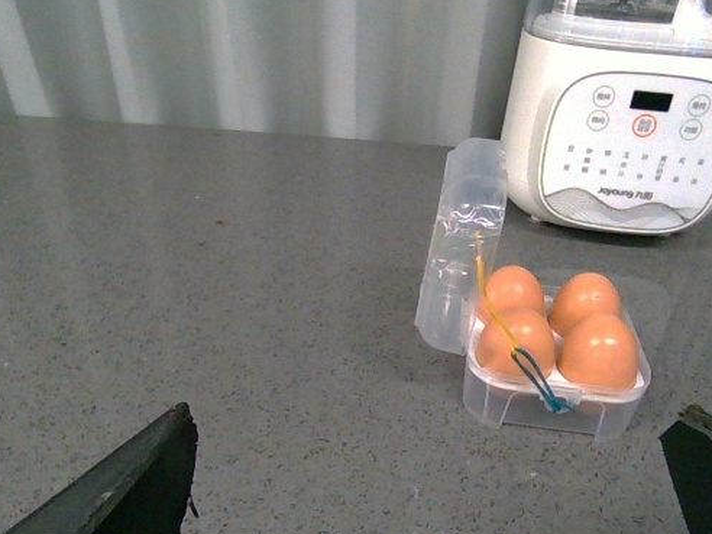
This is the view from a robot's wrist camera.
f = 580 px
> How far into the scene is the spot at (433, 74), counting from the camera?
about 0.748 m
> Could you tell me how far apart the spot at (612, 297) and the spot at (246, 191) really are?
about 0.403 m
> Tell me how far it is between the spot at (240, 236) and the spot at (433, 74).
about 0.371 m
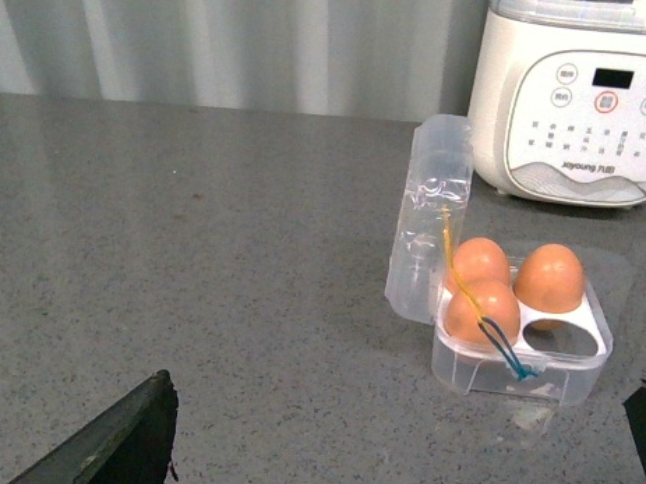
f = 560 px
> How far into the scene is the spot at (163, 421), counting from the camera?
about 0.094 m
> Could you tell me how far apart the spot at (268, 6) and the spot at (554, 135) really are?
about 0.427 m
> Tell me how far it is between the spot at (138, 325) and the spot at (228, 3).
about 0.521 m
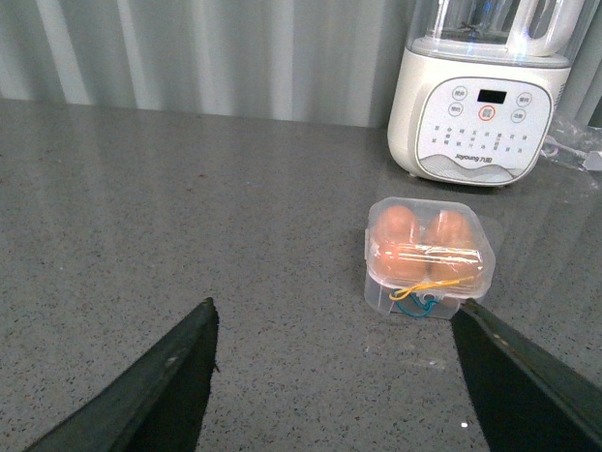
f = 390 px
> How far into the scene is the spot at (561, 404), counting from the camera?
about 0.065 m
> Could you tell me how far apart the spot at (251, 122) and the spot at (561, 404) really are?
about 0.755 m
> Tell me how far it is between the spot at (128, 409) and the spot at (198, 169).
about 0.527 m
